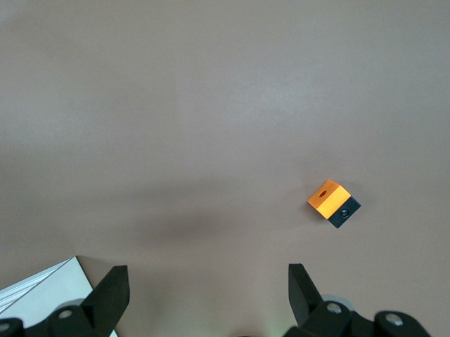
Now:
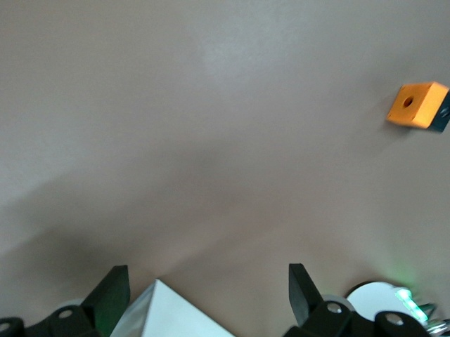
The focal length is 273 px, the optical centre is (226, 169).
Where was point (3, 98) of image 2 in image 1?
[23, 72]
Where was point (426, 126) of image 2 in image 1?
[326, 217]
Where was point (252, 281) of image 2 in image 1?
[151, 293]
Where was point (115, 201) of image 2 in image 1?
[69, 179]
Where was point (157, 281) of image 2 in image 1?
[73, 258]
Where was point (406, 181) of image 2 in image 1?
[310, 260]
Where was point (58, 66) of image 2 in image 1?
[71, 65]
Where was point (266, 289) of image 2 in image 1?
[161, 305]
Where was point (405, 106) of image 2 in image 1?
[320, 196]
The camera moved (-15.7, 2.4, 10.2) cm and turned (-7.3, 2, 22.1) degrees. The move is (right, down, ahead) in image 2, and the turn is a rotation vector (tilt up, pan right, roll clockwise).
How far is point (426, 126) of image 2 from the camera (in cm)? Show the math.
In image 1: (326, 217)
Lens distortion: small
Corrected for the turn = (326, 217) rotated by (7.3, -2, -22.1) degrees = (319, 144)
Disparity in x = 319 − 426 = -107 px
Pixels from centre = 319 − 226 = 93 px
Depth = (focal length × move right − pixels from centre × move ahead) / disparity = (273 × (-15.7) − 93 × 10.2) / (-107) = (-4286.1 − 948.6) / (-107) = -5234.7 / (-107) = 48.9 cm
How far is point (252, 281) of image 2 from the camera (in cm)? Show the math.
In image 1: (151, 293)
Lens distortion: small
Corrected for the turn = (151, 293) rotated by (7.3, -2, -22.1) degrees = (189, 274)
Disparity in x = 189 − 252 = -63 px
Pixels from centre = 189 − 226 = -37 px
Depth = (focal length × move right − pixels from centre × move ahead) / disparity = (273 × (-15.7) − (-37) × 10.2) / (-63) = (-4286.1 − (-377.4)) / (-63) = -3908.7 / (-63) = 62.0 cm
